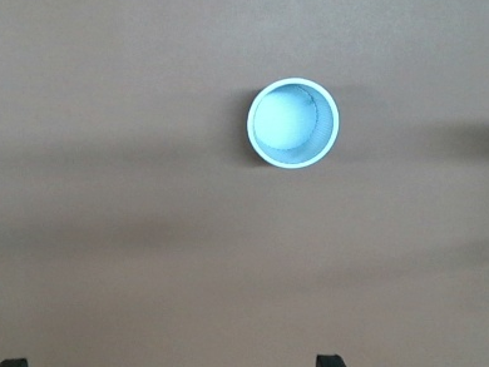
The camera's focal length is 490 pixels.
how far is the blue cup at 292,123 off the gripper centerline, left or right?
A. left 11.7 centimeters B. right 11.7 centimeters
B

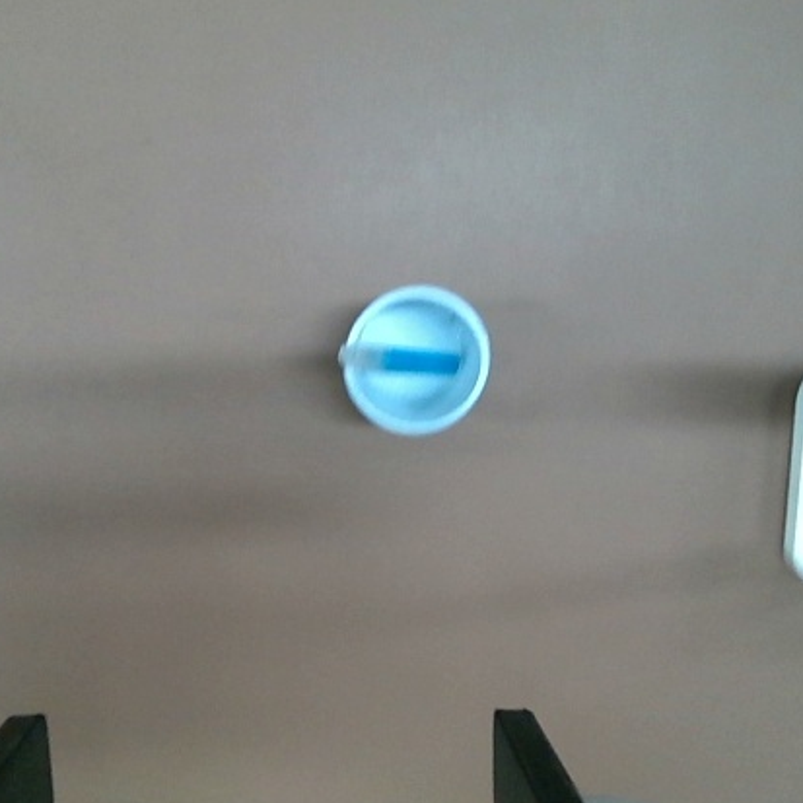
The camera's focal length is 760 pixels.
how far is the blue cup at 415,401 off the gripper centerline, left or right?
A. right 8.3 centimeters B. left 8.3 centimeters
A

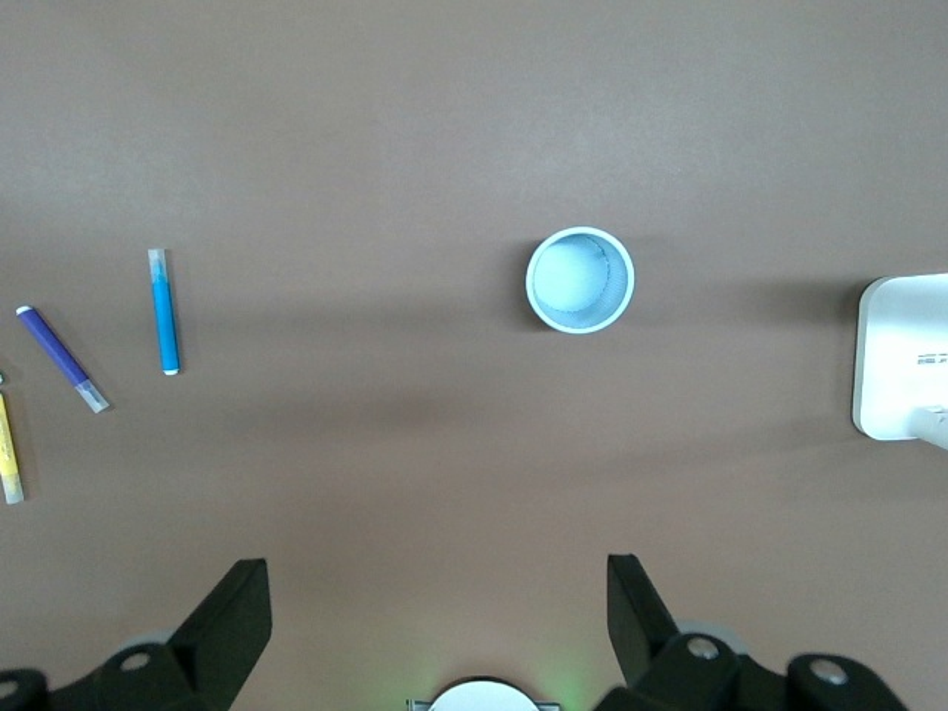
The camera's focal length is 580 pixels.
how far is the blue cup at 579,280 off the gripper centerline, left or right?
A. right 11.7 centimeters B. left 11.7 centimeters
A

